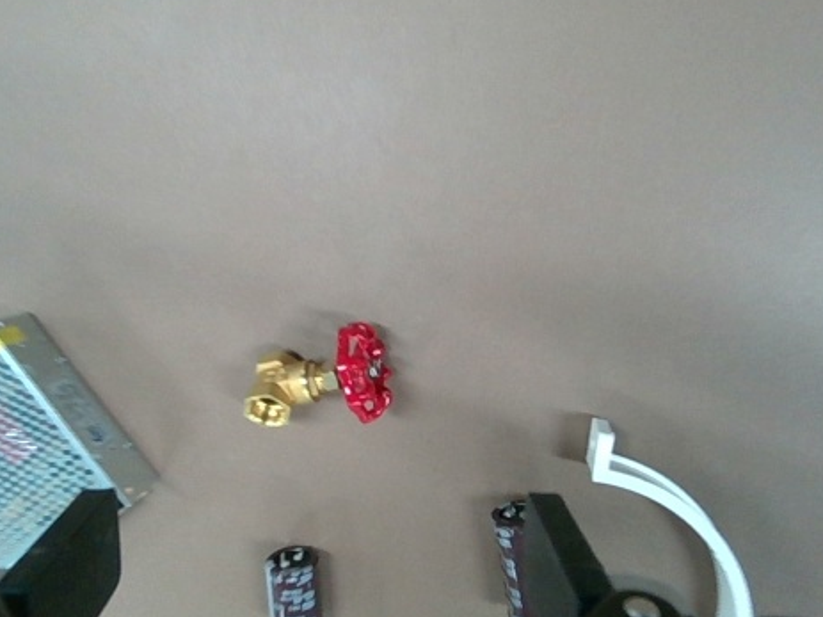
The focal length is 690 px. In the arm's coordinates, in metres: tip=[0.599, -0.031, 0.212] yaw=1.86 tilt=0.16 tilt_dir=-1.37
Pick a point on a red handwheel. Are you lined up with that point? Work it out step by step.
Red handwheel: pixel (363, 372)
Spot straight below the gripper: (409, 352)
Offset right in the image ≈ -0.018 m
Offset up in the image ≈ -0.002 m
Image right, in the arm's axes = (cos(yaw), sin(yaw)) = (cos(1.86), sin(1.86)) = (-0.285, 0.958)
Image up, in the arm's axes = (-sin(yaw), cos(yaw)) = (-0.958, -0.285)
Move = offset right × image right + offset up × image up = -0.018 × (-0.285, 0.958) + (-0.002) × (-0.958, -0.285) = (0.007, -0.017) m
New position = tip + move = (0.599, -0.031) + (0.007, -0.017) = (0.606, -0.048) m
Distance to move = √(0.007² + (-0.017)²) = 0.018 m
Lined up (within 0.02 m)? 0.018 < 0.02, so yes
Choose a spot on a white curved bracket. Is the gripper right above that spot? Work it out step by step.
White curved bracket: pixel (678, 504)
Spot straight below the gripper: (409, 352)
Offset right in the image ≈ 0.135 m
Offset up in the image ≈ -0.070 m
Image right, in the arm's axes = (cos(yaw), sin(yaw)) = (cos(1.86), sin(1.86)) = (-0.285, 0.958)
Image up, in the arm's axes = (-sin(yaw), cos(yaw)) = (-0.958, -0.285)
Move = offset right × image right + offset up × image up = 0.135 × (-0.285, 0.958) + (-0.070) × (-0.958, -0.285) = (0.029, 0.149) m
New position = tip + move = (0.599, -0.031) + (0.029, 0.149) = (0.628, 0.118) m
Distance to move = √(0.029² + 0.149²) = 0.152 m
Lined up (within 0.02 m)? 0.152 ≥ 0.02, so no
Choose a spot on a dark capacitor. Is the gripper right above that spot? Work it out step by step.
Dark capacitor: pixel (294, 596)
Spot straight below the gripper: (409, 352)
Offset right in the image ≈ -0.063 m
Offset up in the image ≈ -0.132 m
Image right, in the arm's axes = (cos(yaw), sin(yaw)) = (cos(1.86), sin(1.86)) = (-0.285, 0.958)
Image up, in the arm's axes = (-sin(yaw), cos(yaw)) = (-0.958, -0.285)
Move = offset right × image right + offset up × image up = -0.063 × (-0.285, 0.958) + (-0.132) × (-0.958, -0.285) = (0.144, -0.023) m
New position = tip + move = (0.599, -0.031) + (0.144, -0.023) = (0.743, -0.054) m
Distance to move = √(0.144² + (-0.023)²) = 0.146 m
Lined up (within 0.02 m)? 0.146 ≥ 0.02, so no
